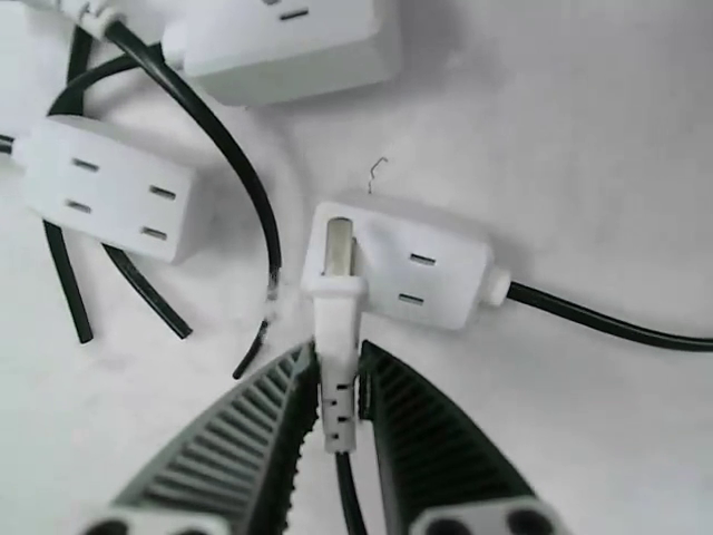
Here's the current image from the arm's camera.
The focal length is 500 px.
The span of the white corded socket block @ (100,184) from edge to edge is 0.031 m.
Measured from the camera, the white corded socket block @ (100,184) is 0.141 m away.
